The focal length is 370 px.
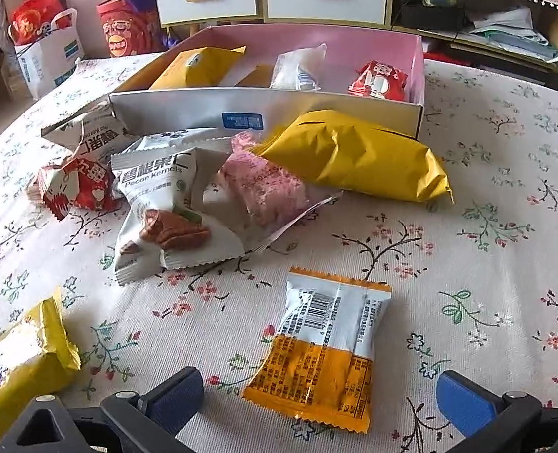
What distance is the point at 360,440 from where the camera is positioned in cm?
12.6

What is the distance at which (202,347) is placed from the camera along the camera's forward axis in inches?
6.37

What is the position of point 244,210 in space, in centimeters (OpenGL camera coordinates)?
(-1.9, 0.9, -19.9)

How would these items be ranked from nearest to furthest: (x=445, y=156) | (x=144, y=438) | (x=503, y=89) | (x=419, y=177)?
1. (x=144, y=438)
2. (x=419, y=177)
3. (x=445, y=156)
4. (x=503, y=89)

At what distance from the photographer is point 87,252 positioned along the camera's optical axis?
0.223 m

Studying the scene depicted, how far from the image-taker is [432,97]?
33.2 centimetres

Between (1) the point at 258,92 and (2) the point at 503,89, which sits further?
(2) the point at 503,89

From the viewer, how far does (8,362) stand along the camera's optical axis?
141 millimetres

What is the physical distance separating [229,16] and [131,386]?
1223mm

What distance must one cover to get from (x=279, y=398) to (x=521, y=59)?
3.865 feet

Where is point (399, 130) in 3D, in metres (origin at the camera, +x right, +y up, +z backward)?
(0.079, 0.066, -0.235)

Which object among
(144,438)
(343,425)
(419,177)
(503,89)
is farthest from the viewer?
(503,89)

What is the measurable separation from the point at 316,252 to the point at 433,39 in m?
1.065

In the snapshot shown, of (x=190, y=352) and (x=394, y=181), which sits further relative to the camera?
(x=394, y=181)

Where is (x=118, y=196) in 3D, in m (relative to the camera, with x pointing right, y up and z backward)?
(-0.116, 0.025, -0.251)

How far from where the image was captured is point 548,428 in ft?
0.203

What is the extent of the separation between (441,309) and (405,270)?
0.029 m

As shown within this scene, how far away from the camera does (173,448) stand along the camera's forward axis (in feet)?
0.204

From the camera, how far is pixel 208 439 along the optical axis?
0.131m

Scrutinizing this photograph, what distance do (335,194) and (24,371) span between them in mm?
189

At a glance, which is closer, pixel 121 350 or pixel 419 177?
pixel 121 350

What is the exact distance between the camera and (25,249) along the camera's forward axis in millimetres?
236

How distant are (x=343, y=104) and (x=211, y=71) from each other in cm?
15.8
